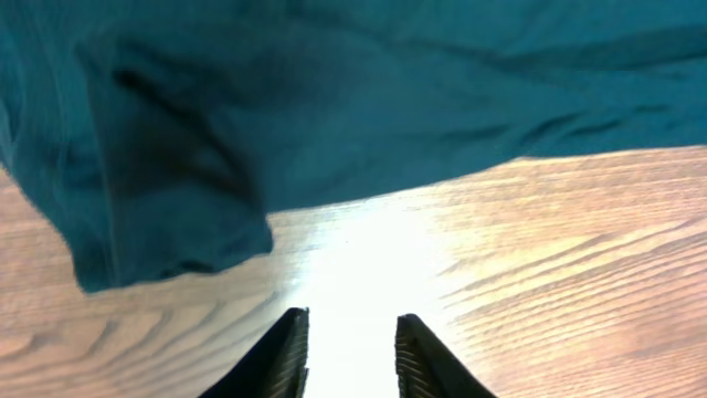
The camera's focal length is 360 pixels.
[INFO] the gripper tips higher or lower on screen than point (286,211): lower
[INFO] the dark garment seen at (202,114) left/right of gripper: left
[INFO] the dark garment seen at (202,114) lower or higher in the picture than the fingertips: higher
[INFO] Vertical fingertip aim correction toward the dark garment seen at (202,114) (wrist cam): up
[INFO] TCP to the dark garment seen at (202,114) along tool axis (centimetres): 11
